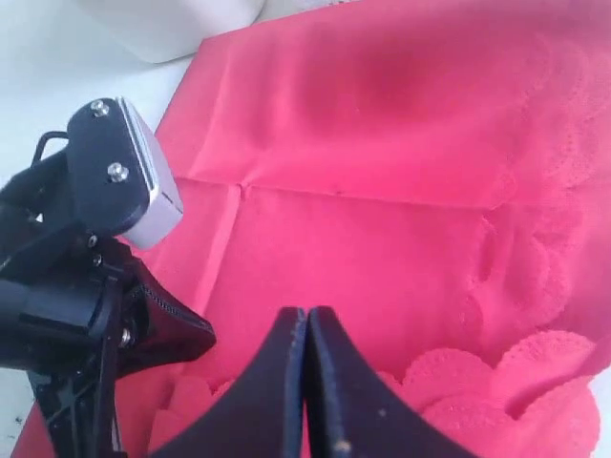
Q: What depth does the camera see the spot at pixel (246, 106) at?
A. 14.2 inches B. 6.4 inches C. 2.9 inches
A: A.
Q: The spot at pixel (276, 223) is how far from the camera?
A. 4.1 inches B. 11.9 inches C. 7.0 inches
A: B.
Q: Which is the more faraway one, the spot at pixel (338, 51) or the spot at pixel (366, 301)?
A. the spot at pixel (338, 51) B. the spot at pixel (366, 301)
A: A.
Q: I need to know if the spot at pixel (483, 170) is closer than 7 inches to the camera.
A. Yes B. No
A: B.
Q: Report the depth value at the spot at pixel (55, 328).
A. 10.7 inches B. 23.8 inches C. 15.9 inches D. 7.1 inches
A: D.
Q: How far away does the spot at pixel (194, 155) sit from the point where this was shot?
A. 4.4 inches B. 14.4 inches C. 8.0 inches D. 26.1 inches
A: B.
